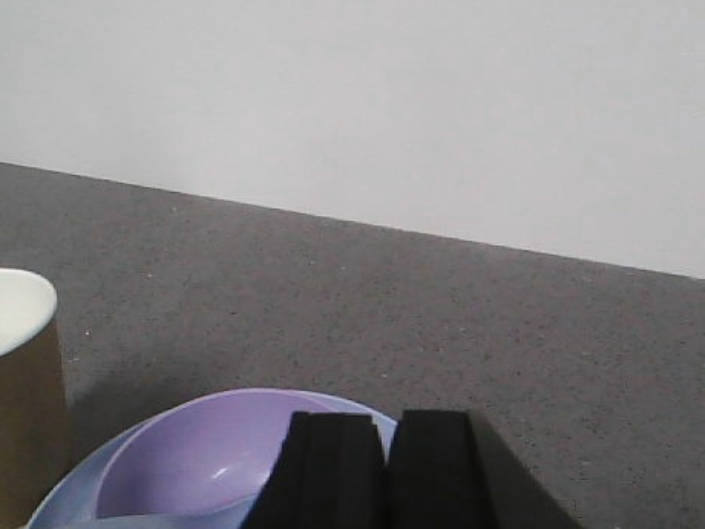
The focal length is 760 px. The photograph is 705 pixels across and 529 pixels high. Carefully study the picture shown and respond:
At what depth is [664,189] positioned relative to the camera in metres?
0.617

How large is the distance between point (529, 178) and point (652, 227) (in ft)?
0.362

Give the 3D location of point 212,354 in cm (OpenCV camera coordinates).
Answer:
(-10.2, 6.6, 56.1)

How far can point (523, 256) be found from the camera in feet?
2.218

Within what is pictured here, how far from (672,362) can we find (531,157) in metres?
0.209

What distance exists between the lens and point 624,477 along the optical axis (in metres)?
0.447

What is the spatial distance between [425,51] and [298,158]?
0.550 feet

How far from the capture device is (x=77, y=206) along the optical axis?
2.565 ft

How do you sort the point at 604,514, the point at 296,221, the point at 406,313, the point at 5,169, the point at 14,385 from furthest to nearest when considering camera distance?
the point at 5,169, the point at 296,221, the point at 406,313, the point at 604,514, the point at 14,385

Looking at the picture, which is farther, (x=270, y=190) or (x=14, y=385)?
(x=270, y=190)

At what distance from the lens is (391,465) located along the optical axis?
0.327 ft

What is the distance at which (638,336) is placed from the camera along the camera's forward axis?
56.8 centimetres

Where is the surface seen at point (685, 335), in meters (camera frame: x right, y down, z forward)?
(0.252, 0.053, 0.569)

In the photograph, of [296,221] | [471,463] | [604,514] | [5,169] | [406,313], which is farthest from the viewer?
[5,169]

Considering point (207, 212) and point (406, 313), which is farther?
point (207, 212)

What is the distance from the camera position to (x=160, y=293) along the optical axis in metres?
0.635

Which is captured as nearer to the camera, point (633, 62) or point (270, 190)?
point (633, 62)

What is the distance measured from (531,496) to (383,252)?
0.602 meters

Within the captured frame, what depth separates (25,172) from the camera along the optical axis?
2.814ft

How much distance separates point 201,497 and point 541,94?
16.14 inches

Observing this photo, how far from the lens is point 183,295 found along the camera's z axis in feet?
2.074

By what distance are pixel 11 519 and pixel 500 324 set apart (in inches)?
13.82

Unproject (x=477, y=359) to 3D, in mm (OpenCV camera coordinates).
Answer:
(91, 69, 547)
